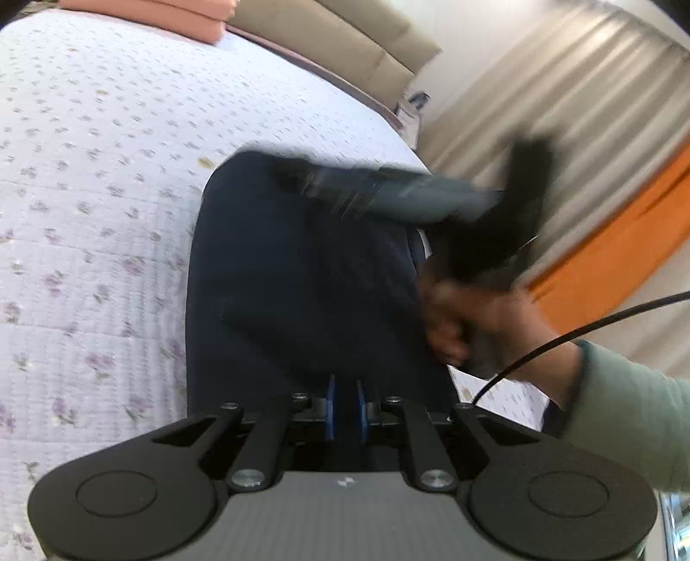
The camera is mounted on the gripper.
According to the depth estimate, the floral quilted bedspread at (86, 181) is 20 centimetres from the camera.
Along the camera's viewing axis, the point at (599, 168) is 121 centimetres out.
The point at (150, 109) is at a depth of 31 centimetres.
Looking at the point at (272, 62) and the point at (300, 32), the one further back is the point at (300, 32).
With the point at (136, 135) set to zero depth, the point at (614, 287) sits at 93 centimetres.
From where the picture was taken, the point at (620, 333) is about 115 centimetres away.
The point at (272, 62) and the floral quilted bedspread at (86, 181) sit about 105 centimetres from each other.
